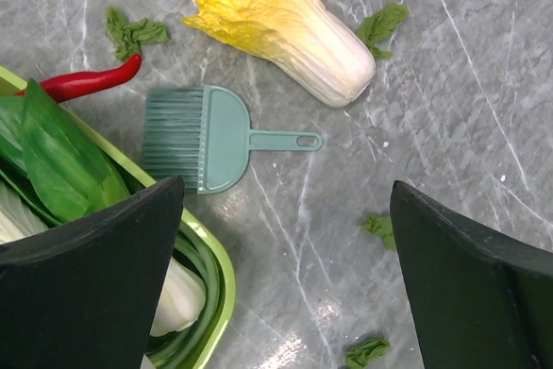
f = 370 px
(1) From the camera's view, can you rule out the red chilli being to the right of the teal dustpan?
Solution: Yes.
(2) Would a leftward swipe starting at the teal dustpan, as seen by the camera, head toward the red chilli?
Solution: Yes.
